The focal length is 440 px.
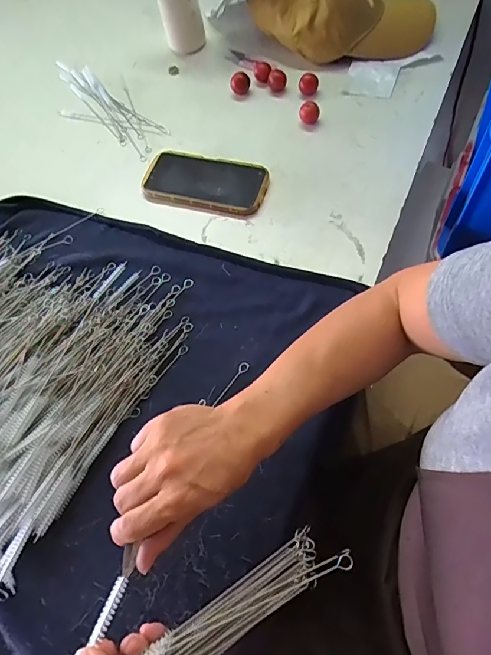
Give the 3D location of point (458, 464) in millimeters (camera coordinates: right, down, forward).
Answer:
(140, 90, 286)

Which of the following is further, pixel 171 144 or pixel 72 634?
pixel 171 144

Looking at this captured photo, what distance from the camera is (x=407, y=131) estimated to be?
593 mm

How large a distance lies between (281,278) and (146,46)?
519mm

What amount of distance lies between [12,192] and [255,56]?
427 mm

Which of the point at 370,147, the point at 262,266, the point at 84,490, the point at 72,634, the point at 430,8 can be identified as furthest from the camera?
the point at 430,8

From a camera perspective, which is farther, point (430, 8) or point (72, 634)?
point (430, 8)

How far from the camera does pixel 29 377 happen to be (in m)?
0.458

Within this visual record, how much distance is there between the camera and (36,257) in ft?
1.841

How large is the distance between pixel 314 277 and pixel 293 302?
1.64 inches

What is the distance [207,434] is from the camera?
319 millimetres

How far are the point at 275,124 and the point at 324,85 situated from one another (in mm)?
96

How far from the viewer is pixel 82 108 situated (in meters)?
0.678

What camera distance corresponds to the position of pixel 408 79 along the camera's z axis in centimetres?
64.1

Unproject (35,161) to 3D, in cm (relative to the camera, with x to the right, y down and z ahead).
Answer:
(-31.0, -24.4, 64.3)

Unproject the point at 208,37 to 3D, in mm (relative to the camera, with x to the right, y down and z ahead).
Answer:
(-62, -477, 715)

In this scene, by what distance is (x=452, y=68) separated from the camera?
2.091 feet

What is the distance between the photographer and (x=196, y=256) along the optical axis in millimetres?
547

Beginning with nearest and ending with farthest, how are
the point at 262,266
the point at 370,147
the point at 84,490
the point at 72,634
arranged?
the point at 72,634 < the point at 84,490 < the point at 262,266 < the point at 370,147

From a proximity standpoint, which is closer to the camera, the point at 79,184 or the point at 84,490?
the point at 84,490

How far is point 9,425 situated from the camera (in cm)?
42.7

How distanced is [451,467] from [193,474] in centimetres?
17.3

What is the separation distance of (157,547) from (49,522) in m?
0.157
